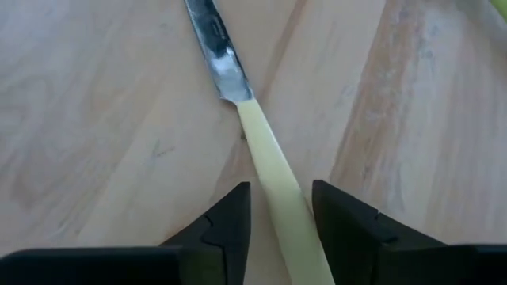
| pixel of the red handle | red handle not visible |
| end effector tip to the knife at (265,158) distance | 1.7 centimetres |
